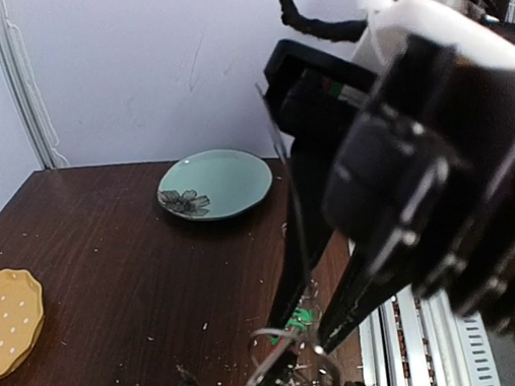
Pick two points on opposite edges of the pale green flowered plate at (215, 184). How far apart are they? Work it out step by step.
Actual size ≈ 19.5 cm
Edge pixels: (158, 185), (271, 185)
Size in the image = 271 - 158 = 113 px
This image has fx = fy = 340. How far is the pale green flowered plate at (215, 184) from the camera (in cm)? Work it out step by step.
Distance from the camera = focal length * actual size / size in the image = 340 * 19.5 / 113 = 58.7 cm
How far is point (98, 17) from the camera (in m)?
0.52
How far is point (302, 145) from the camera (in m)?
0.11
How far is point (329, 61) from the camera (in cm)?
9.4
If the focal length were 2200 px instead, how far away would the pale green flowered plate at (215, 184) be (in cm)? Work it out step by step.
Distance from the camera = focal length * actual size / size in the image = 2200 * 19.5 / 113 = 379.6 cm
